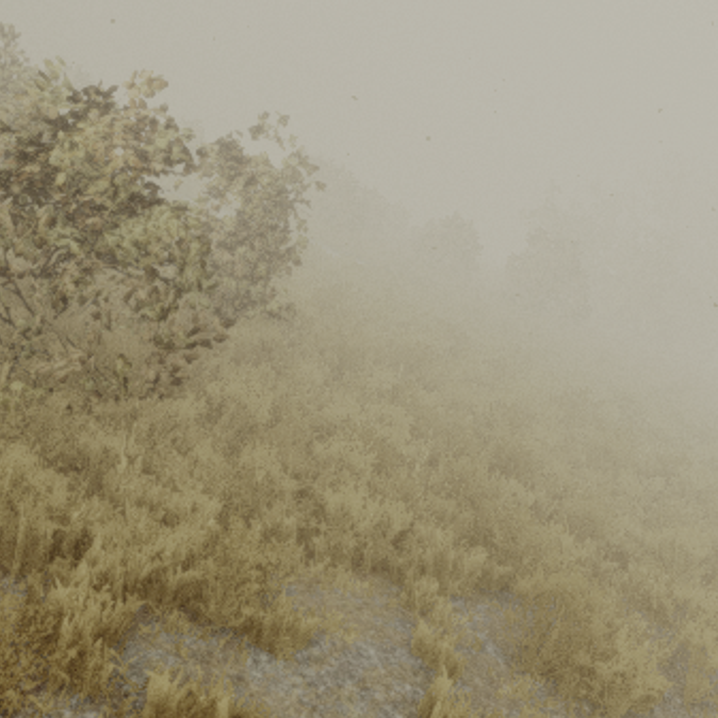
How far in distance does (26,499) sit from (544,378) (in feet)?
34.8

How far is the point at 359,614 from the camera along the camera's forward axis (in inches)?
201

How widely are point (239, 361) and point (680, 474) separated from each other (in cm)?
700

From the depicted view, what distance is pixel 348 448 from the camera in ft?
22.0

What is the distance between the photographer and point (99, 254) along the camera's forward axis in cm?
647

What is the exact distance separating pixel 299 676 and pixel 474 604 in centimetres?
190

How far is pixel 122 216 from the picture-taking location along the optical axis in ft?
20.6

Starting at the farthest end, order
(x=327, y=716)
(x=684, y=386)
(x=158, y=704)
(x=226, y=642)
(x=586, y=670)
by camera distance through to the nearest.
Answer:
1. (x=684, y=386)
2. (x=586, y=670)
3. (x=226, y=642)
4. (x=327, y=716)
5. (x=158, y=704)

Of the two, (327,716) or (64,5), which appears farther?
(64,5)

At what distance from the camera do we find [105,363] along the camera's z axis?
663cm

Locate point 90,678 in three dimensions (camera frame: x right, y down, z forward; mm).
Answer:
(-1232, 1461, 3691)

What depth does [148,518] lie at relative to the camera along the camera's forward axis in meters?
4.82

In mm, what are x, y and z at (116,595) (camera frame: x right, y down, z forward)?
(-1275, 1228, 4130)

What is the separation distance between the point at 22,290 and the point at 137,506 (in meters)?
3.65

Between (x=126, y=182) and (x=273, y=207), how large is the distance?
3511mm

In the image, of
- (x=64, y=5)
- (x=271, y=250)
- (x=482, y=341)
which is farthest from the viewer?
(x=64, y=5)

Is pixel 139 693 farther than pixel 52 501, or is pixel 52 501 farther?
pixel 52 501

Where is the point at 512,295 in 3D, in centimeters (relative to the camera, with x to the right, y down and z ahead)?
(659, -281, 2829)

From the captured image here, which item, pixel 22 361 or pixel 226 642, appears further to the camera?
pixel 22 361

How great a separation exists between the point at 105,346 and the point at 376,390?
166 inches

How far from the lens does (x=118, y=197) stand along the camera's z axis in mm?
5943

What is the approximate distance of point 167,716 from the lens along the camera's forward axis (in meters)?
3.68

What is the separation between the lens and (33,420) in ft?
19.7
